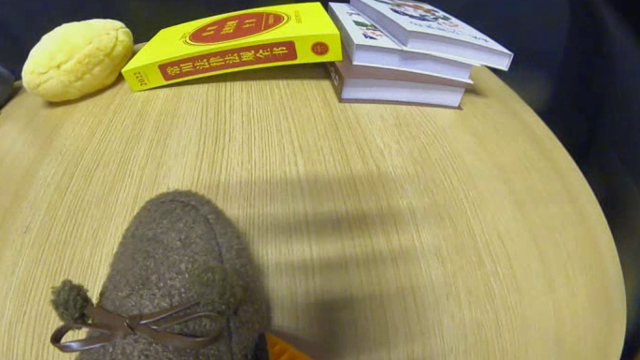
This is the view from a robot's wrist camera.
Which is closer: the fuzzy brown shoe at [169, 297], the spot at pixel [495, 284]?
fuzzy brown shoe at [169, 297]

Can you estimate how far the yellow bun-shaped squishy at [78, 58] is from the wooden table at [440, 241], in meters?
0.443

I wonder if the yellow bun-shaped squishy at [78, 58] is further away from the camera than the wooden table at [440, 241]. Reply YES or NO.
YES

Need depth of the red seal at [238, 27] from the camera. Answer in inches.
13.1

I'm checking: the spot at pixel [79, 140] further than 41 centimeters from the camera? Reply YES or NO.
NO

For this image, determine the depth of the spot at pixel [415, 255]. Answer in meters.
0.200

